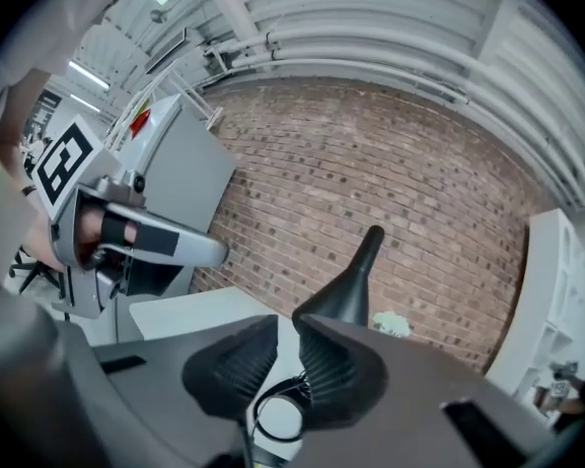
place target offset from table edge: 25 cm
Where along the depth axis is the surface at (341, 105), counting from the camera? approx. 0.88 m
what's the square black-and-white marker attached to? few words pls the handheld device on the person's arm
Is the surface at (286, 256) or the surface at (238, 310) the nearer one? the surface at (238, 310)
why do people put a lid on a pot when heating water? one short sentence The lid keeps heat in, so the water boils faster.
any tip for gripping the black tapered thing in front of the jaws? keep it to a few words close gently around its narrow end
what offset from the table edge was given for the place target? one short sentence The place target offset is 25 cm from the table edge.
Where along the depth axis is the lamp at (345, 291), counting from the camera? approx. 0.25 m
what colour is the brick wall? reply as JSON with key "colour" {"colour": "brown"}
